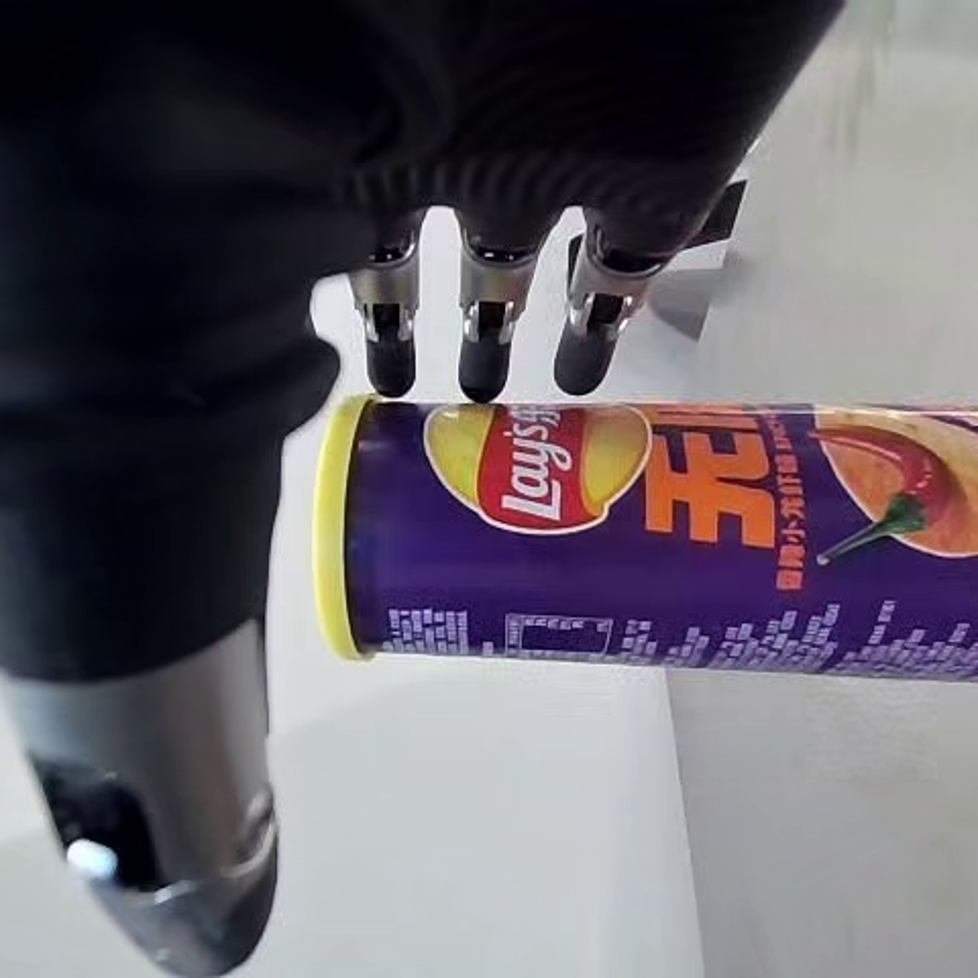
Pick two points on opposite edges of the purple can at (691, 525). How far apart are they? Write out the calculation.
Real size ≈ 5.7 cm
Endpoints: (690, 667), (693, 407)
Size in pixels = √((693 - 690)² + (667 - 407)²) = 260 px
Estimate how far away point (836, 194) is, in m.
0.394
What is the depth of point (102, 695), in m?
0.061
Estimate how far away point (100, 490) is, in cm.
5.2
